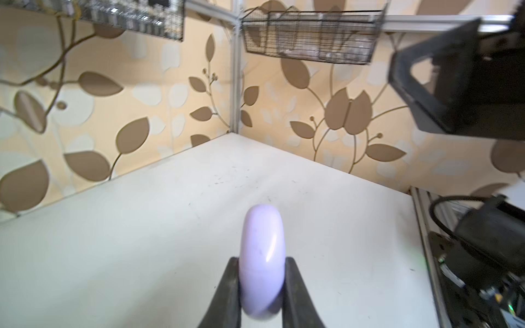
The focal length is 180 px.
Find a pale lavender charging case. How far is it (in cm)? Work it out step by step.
Pixel: (263, 253)
Edge pixels: (239, 260), (284, 263)
Size in the image = √((284 - 239)² + (263 - 260)²) = 45 px
True size ≈ 1.9 cm
Depth = focal length × true size / size in the image = 180 × 1.9 / 45 = 7.6 cm
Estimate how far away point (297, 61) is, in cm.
65.9
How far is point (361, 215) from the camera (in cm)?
45.5
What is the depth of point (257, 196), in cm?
47.7
